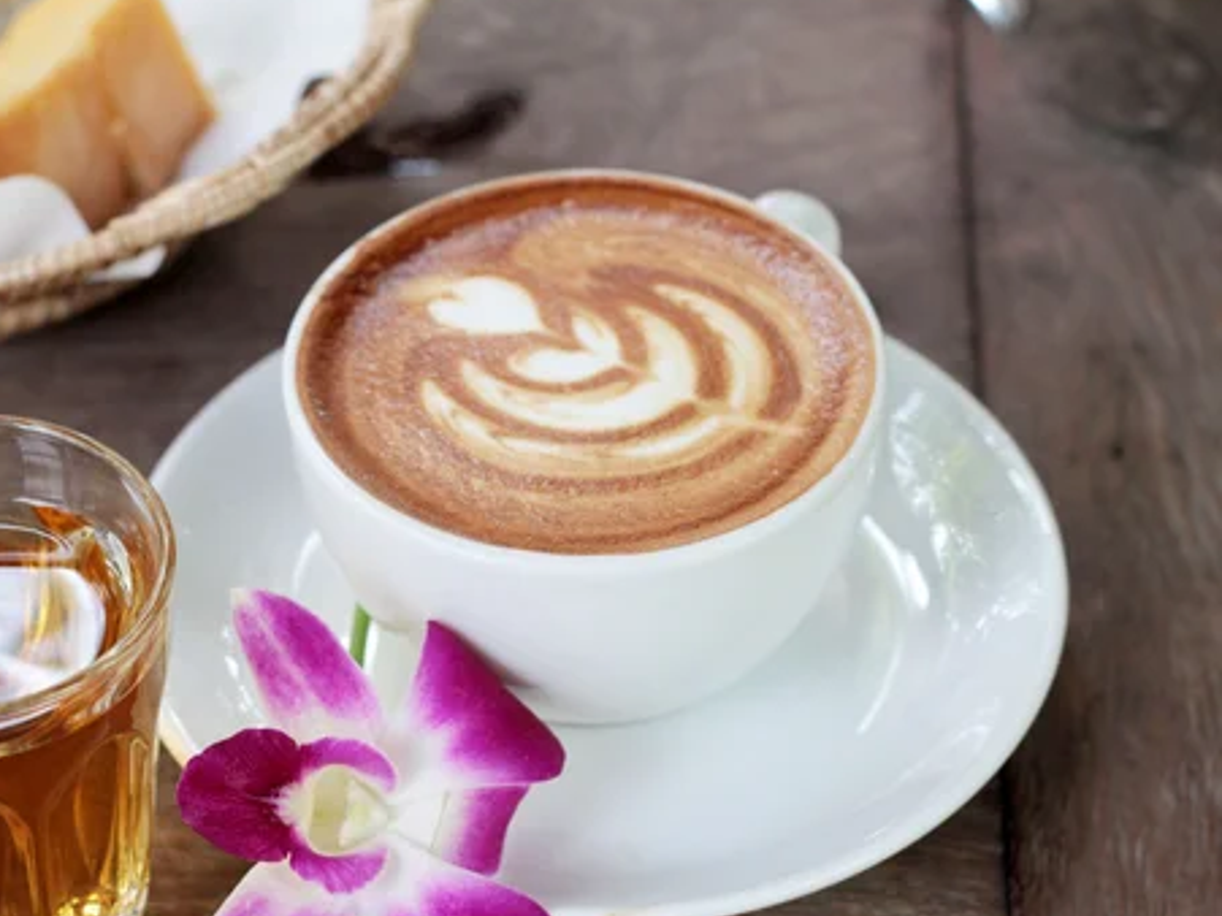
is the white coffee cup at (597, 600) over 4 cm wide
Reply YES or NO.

YES

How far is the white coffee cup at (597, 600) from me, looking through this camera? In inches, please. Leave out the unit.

17.1

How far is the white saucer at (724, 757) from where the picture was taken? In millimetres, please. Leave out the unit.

468

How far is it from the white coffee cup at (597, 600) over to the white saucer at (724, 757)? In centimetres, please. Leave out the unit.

4.9

